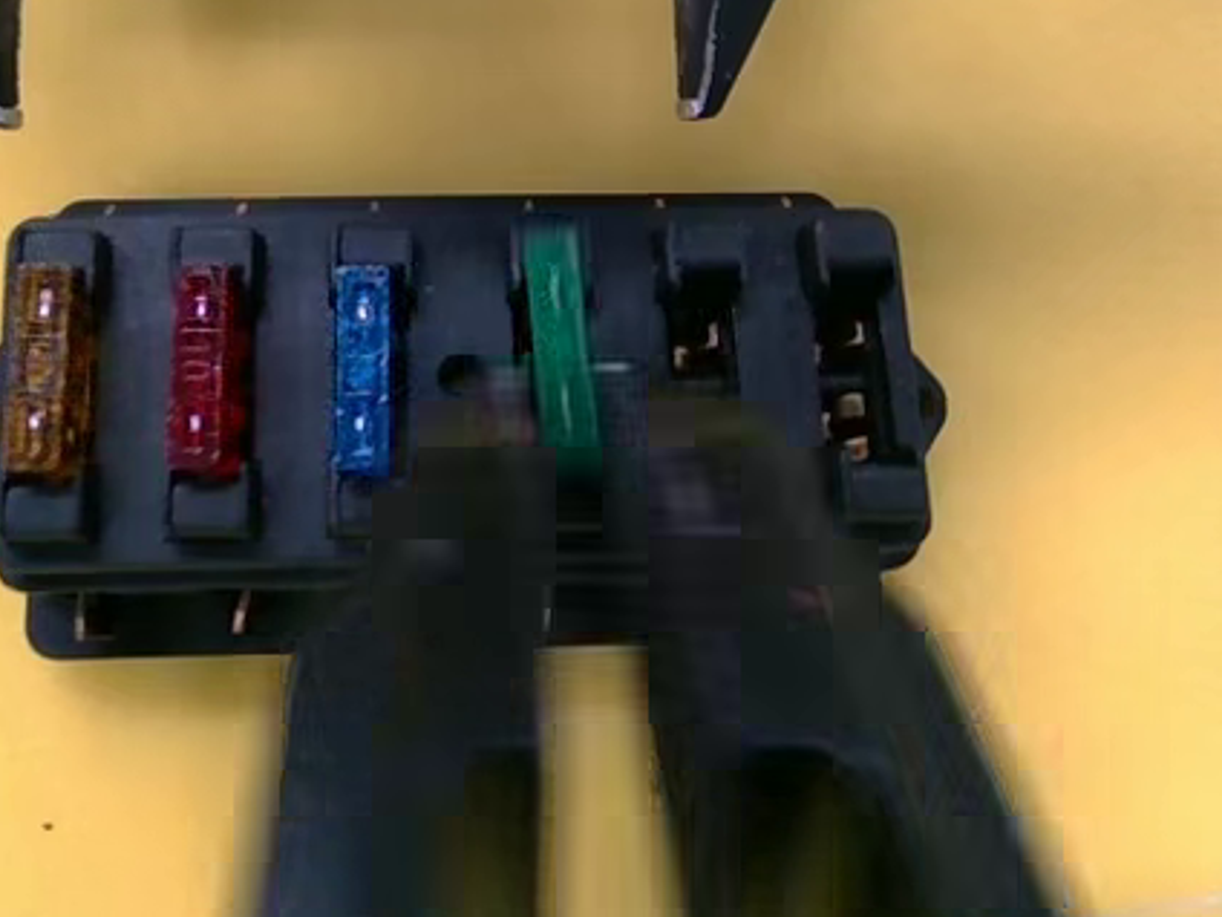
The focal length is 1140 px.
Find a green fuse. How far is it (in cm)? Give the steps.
Location: (551, 249)
Endpoints: (548, 230), (572, 471)
Size in pixels = sqrt((572 - 548)^2 + (471 - 230)^2) = 242 px
Real size ≈ 2.3 cm
Depth = focal length * real size / size in pixels = 1140 * 2.3 / 242 = 10.8 cm
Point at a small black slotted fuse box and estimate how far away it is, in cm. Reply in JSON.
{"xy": [206, 387], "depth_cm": 10.1}
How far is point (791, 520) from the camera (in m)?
0.074
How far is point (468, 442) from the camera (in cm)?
8.6
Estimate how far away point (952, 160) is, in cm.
14.2
